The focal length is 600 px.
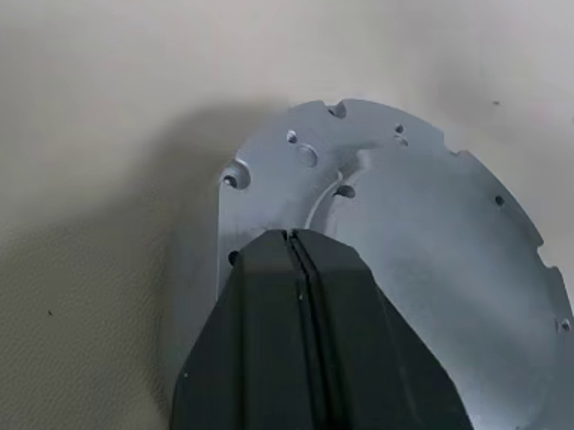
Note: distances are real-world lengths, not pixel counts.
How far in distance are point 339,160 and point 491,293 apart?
1.64 inches

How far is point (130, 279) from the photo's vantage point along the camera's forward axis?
0.122 metres

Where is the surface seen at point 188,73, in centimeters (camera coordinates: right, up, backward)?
(-2.6, 3.7, -15.0)

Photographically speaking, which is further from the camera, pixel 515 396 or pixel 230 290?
pixel 515 396

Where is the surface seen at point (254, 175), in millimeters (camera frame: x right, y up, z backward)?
(-7, 8, -115)

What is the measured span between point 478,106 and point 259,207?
12.5 cm

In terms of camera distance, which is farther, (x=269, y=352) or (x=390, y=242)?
(x=390, y=242)

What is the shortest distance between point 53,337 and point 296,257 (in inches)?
2.12

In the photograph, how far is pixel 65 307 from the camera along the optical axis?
0.372 ft

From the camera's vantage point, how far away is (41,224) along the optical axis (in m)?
0.117

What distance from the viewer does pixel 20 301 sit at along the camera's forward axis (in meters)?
0.109

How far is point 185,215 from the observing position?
0.413 feet

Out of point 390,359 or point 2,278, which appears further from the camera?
point 2,278

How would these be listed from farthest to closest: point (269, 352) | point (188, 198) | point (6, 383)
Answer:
point (188, 198)
point (6, 383)
point (269, 352)

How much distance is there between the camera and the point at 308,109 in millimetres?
130

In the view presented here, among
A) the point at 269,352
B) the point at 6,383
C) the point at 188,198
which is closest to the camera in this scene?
the point at 269,352

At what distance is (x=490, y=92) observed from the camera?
0.214 meters

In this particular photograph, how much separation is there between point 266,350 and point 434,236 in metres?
0.071

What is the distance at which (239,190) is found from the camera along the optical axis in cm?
11.1

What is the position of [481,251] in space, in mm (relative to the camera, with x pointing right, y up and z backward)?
(41, -8, -130)

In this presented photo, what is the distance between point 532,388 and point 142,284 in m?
0.081

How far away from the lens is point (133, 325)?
0.391 ft

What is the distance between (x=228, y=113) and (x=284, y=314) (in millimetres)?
93
